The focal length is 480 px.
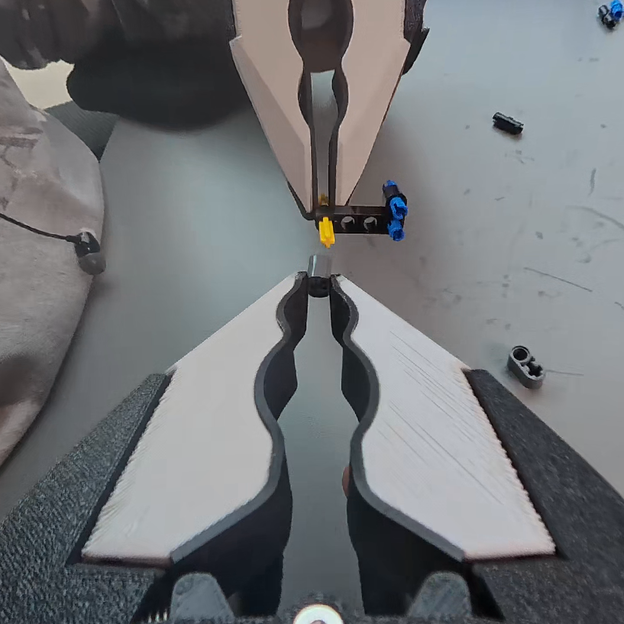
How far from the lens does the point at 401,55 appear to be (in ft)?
0.560

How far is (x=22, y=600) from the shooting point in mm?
58

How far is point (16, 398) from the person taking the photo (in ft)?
0.694

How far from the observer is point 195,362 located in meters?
0.098

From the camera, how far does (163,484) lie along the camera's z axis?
72mm

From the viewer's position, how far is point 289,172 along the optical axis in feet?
0.573

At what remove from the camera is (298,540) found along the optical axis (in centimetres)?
16.1

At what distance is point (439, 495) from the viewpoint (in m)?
0.070
